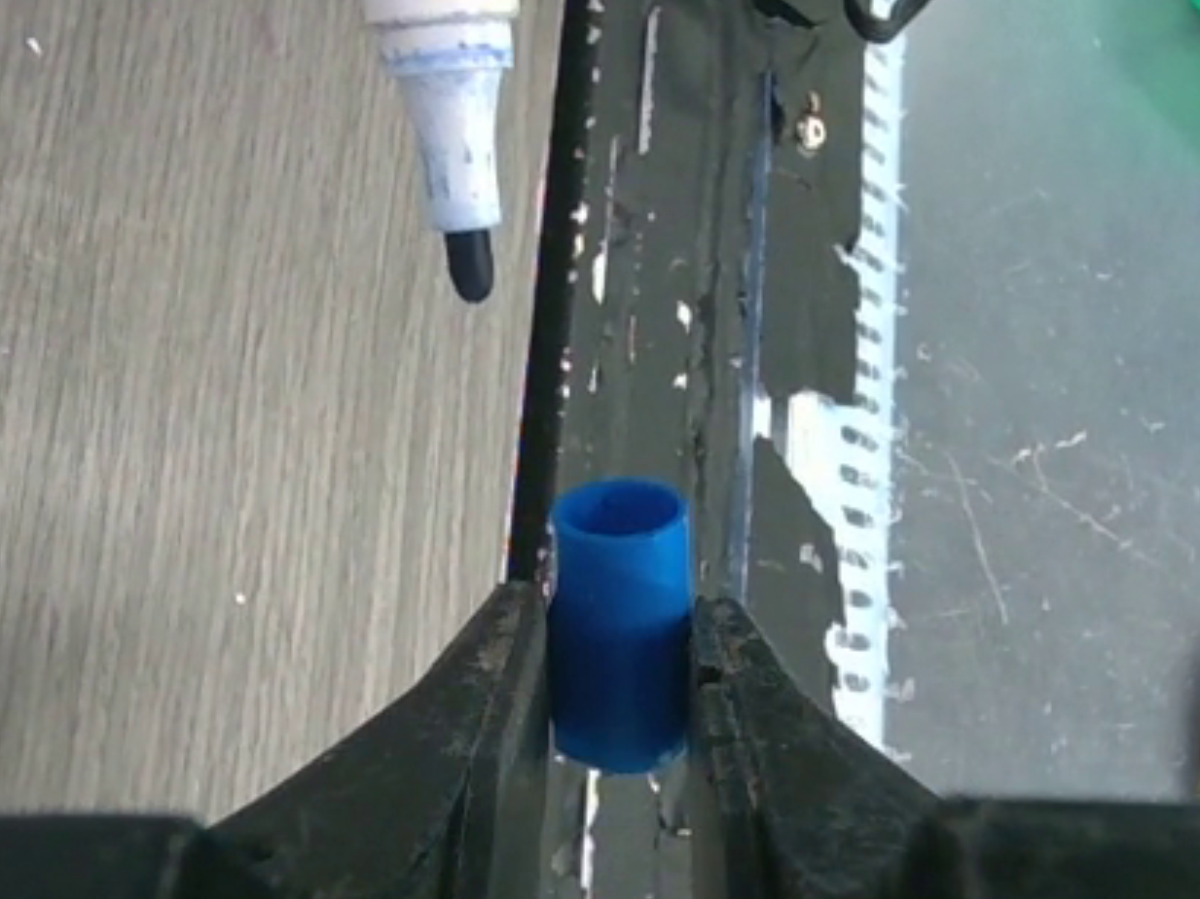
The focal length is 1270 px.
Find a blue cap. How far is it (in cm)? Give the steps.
Location: (617, 620)
Edges: (621, 480), (621, 772)
Size in the image = 772 - 480 = 292 px
Physical size ≈ 3.2 cm
Distance from the camera = focal length · physical size / size in the image = 1270 · 3.2 / 292 = 13.9 cm
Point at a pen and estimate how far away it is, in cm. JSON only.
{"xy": [418, 1], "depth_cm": 11.3}
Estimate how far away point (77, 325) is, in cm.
19.4
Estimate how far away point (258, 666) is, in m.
0.211
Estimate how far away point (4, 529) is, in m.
0.184
